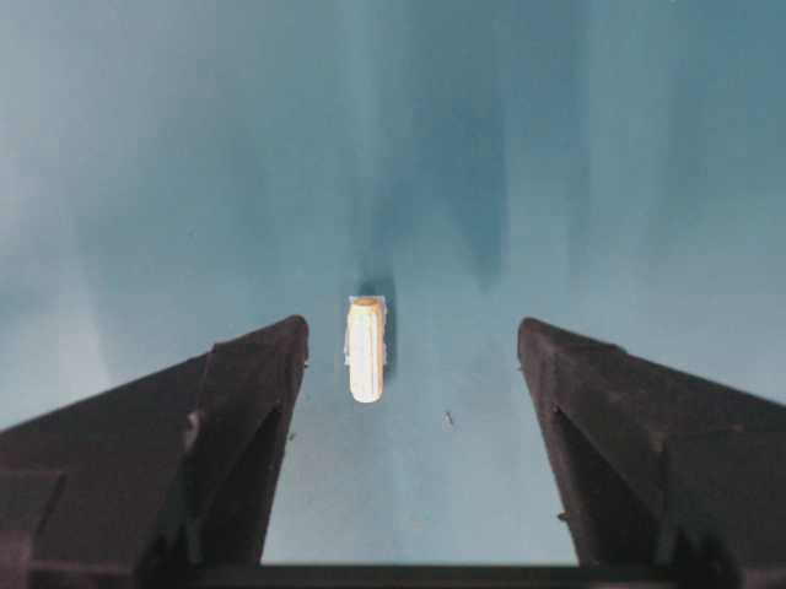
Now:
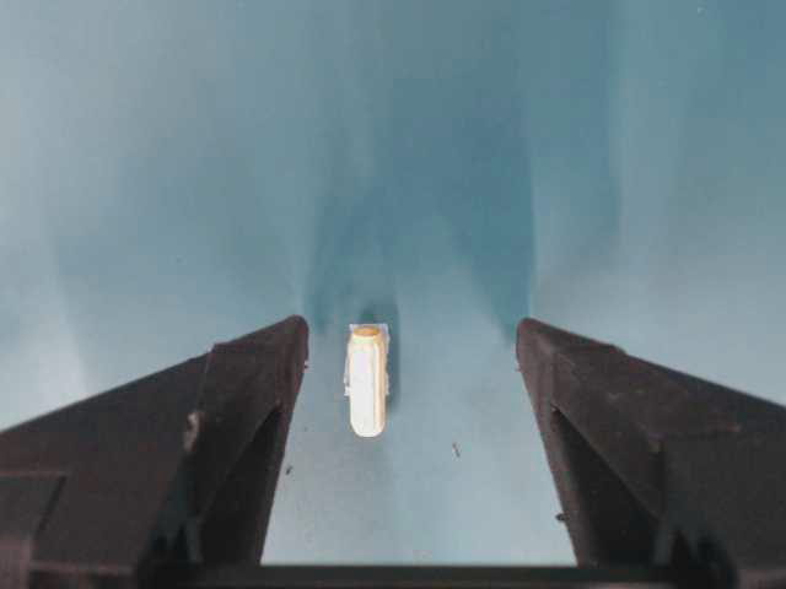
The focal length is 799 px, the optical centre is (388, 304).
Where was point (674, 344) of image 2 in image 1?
[658, 319]
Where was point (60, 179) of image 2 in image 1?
[82, 156]
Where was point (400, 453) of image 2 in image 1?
[397, 422]
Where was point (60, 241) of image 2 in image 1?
[81, 214]
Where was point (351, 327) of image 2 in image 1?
[351, 298]
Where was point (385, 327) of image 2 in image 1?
[382, 298]
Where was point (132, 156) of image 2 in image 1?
[149, 134]
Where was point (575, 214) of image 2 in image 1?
[562, 193]
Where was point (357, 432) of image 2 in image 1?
[357, 399]
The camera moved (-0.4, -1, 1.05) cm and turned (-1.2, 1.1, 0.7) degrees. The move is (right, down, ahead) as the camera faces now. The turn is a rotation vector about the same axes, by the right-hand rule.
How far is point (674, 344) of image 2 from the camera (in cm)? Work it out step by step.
In image 1: (658, 319)
Lens distortion: small
Corrected for the turn = (658, 319) rotated by (1.2, -1.1, -0.7) degrees = (641, 299)
Parallax in y = 299 - 344 = -45 px
Pixels from centre = 299 - 304 = -5 px
Depth = (focal length · move down - pixels from centre · move ahead) / parallax = (799 · (-1) - (-5) · 1.05) / (-45) = (-799 - (-5.25)) / (-45) = -793.75 / (-45) = 17.6 cm
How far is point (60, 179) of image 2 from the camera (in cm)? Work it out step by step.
In image 1: (82, 156)
Lens distortion: small
Corrected for the turn = (82, 156) rotated by (1.2, -1.1, -0.7) degrees = (61, 141)
Parallax in y = 141 - 179 = -38 px
Pixels from centre = 141 - 304 = -163 px
Depth = (focal length · move down - pixels from centre · move ahead) / parallax = (799 · (-1) - (-163) · 1.05) / (-38) = (-799 - (-171.15)) / (-38) = -627.85 / (-38) = 16.5 cm
